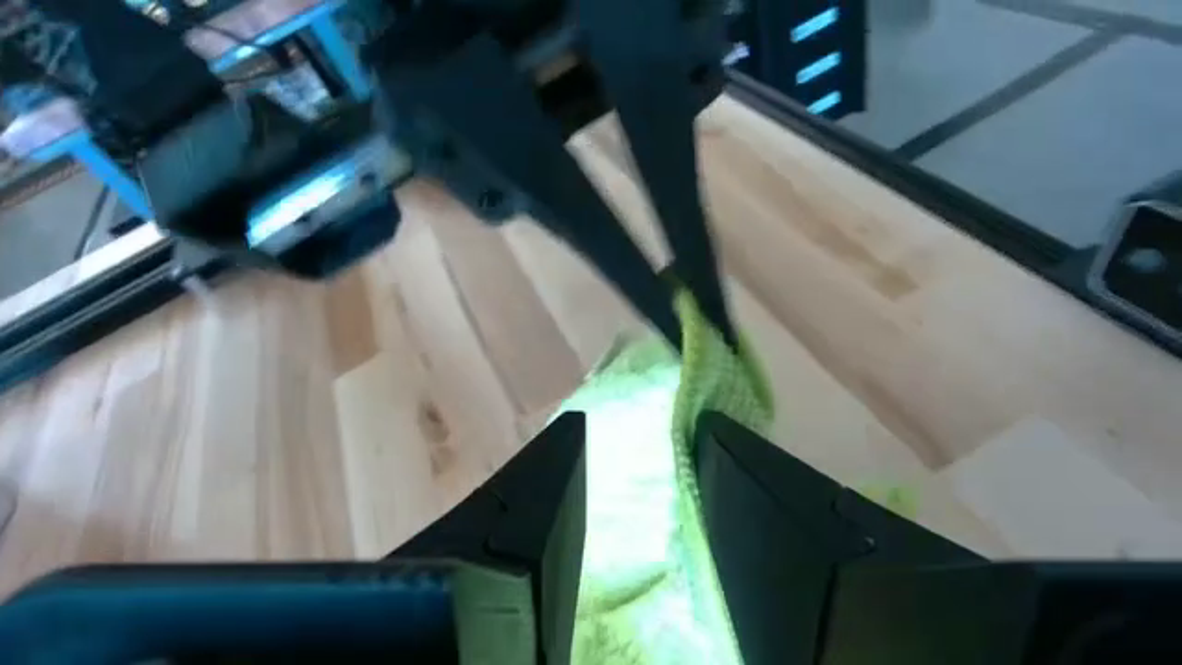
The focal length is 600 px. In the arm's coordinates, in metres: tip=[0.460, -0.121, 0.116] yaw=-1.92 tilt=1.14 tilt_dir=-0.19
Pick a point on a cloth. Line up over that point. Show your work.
Cloth: at (651, 619)
Going straight down, the gripper lands at: (754, 647)
Error right in the picture ~ -0.029 m
Error up in the picture ~ 0.007 m
Picture right, in the arm's axes = (cos(yaw), sin(yaw)) = (cos(-1.92), sin(-1.92)) = (-0.342, -0.940)
Picture up, in the arm's axes = (-sin(yaw), cos(yaw)) = (0.940, -0.342)
Move = error right * picture right + error up * picture up = -0.029 * (-0.342, -0.940) + 0.007 * (0.940, -0.342) = (0.016, 0.025) m
New position = tip + move = (0.460, -0.121) + (0.016, 0.025) = (0.476, -0.096) m
Distance to move = sqrt(0.016**2 + 0.025**2) = 0.030 m
Lined up already (within 0.02 m)? 0.030 >= 0.02, so no
